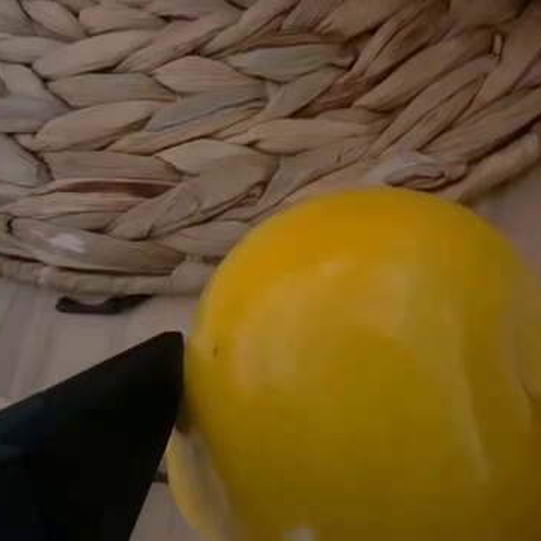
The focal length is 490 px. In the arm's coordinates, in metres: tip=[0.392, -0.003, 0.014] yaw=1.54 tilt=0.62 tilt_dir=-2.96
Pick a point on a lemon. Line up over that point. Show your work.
Lemon: at (376, 370)
Going straight down, the gripper lands at: (368, 359)
Gap right in the picture ≈ 0.003 m
Gap up in the picture ≈ -0.005 m
Picture right, in the arm's axes = (cos(yaw), sin(yaw)) = (cos(1.54), sin(1.54)) = (0.031, 1.000)
Picture up, in the arm's axes = (-sin(yaw), cos(yaw)) = (-1.000, 0.031)
Move = gap right × picture right + gap up × picture up = 0.003 × (0.031, 1.000) + (-0.005) × (-1.000, 0.031) = (0.005, 0.003) m
New position = tip + move = (0.392, -0.003) + (0.005, 0.003) = (0.397, 0.000) m
Distance to move = √(0.005² + 0.003²) = 0.006 m
Lined up already (within 0.02 m)? 0.006 < 0.02, so yes
